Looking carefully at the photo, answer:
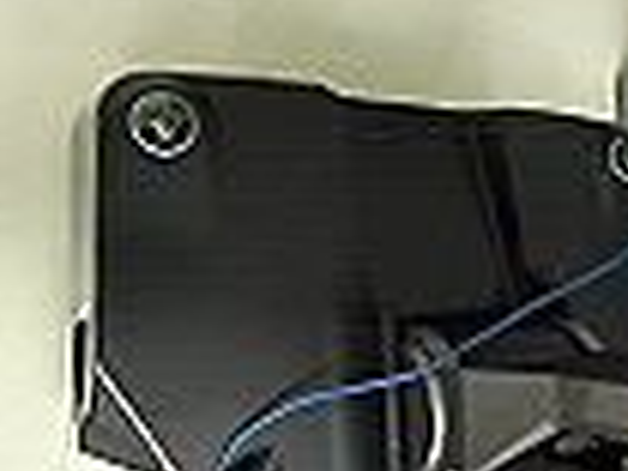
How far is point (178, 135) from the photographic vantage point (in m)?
0.467

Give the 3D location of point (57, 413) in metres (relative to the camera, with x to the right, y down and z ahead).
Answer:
(-0.300, 0.210, 0.670)

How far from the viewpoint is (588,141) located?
2.089 ft

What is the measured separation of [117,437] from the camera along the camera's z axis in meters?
0.433

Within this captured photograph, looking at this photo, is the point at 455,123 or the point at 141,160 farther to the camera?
the point at 455,123

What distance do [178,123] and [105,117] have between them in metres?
0.056

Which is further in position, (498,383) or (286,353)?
(286,353)

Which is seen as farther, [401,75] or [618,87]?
[618,87]

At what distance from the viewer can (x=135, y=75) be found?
1.550 feet

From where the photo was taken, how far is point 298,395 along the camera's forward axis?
17.58 inches

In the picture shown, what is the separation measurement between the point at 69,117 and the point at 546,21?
2.818 ft

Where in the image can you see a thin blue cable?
[498, 323]

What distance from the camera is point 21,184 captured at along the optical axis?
2.283 ft

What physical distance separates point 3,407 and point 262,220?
1.358 ft

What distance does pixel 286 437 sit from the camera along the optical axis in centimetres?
43.5

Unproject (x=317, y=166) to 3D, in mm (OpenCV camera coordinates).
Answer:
(3, -64, 506)

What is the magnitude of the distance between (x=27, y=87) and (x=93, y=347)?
43.5cm

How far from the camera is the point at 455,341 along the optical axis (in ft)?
1.527
